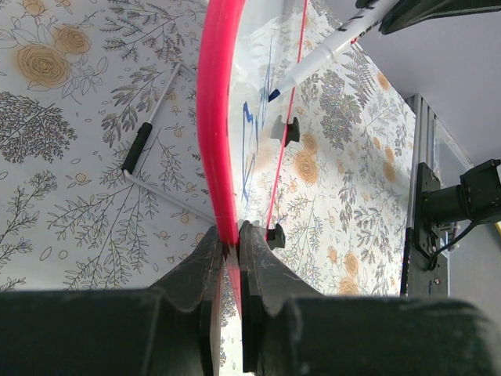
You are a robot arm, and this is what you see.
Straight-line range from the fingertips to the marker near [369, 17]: 4 inches.
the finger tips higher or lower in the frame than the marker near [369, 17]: Lower.
